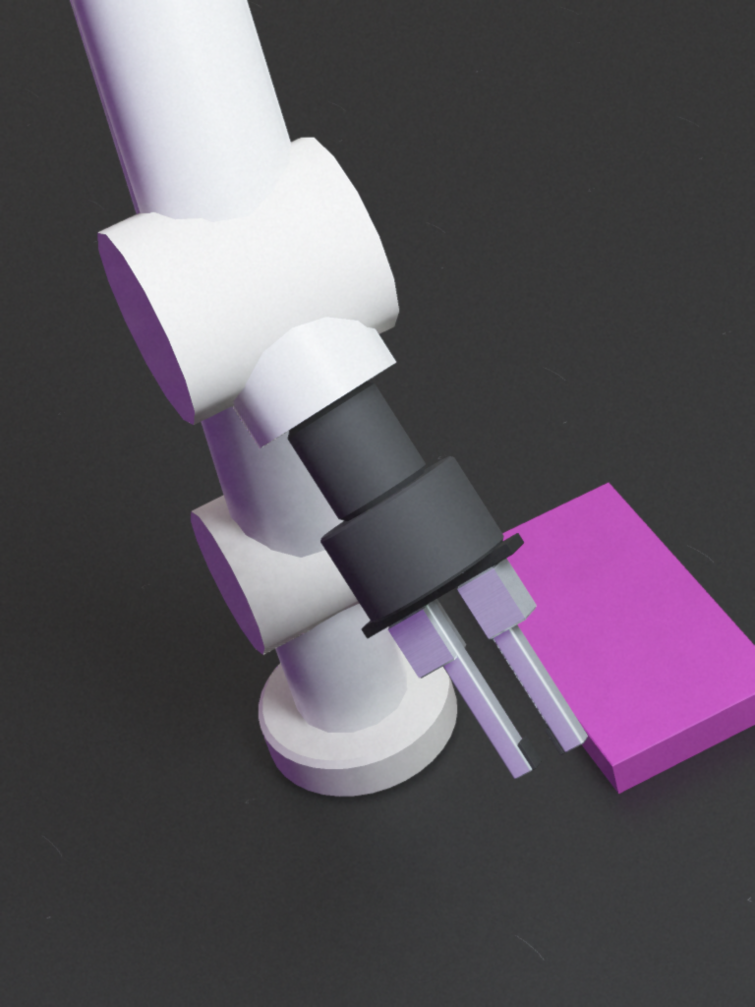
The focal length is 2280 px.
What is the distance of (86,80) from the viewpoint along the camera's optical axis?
7.483ft

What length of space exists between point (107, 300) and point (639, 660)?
69.7 centimetres

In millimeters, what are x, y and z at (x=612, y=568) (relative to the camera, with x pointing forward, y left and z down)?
(1559, -161, 45)

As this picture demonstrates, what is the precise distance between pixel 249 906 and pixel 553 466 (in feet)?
1.412

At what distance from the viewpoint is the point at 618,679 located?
1482 millimetres

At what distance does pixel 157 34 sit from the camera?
1.017m

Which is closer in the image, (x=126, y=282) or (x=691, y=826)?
(x=126, y=282)

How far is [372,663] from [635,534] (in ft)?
0.758

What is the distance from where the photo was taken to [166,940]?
1440 mm

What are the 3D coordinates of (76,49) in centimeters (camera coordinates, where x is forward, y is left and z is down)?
(233.2, 30.8, -46.3)

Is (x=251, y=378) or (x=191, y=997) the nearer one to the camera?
(x=251, y=378)

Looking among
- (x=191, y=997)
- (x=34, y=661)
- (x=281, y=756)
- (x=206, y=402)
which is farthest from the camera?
(x=34, y=661)

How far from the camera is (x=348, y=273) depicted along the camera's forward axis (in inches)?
40.97

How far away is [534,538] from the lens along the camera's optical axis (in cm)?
159.8

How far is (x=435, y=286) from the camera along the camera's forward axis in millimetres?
1892

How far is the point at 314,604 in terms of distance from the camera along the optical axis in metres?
1.394

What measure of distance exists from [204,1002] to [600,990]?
24.4 cm
